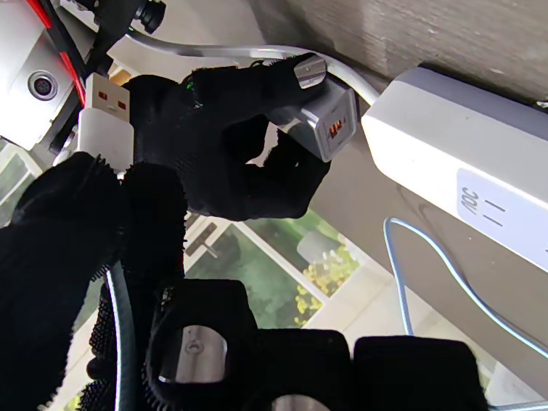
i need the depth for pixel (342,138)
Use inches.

9.6

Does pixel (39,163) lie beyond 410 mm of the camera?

Yes

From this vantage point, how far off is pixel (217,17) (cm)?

29.3

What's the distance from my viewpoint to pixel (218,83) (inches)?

7.6

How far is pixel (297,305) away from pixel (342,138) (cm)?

40.1

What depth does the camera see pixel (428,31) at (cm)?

15.9

